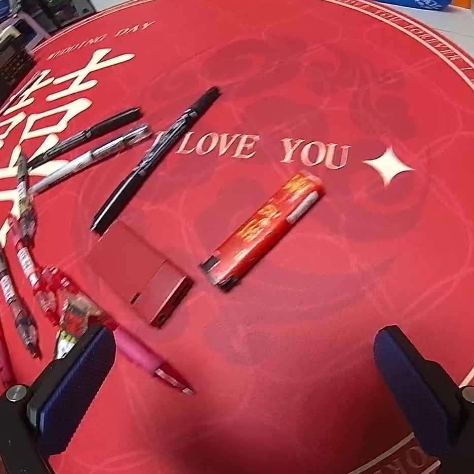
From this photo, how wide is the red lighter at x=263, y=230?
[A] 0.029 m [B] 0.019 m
[B] 0.019 m
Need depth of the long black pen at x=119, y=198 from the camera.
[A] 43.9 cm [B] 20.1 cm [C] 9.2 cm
[B] 20.1 cm
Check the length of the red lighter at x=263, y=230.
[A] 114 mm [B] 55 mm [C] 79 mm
[C] 79 mm
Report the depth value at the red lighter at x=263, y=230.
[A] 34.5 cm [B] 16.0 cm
[B] 16.0 cm
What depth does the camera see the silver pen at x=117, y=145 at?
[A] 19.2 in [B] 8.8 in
[B] 8.8 in
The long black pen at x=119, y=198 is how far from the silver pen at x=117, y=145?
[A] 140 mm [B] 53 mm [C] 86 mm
[B] 53 mm
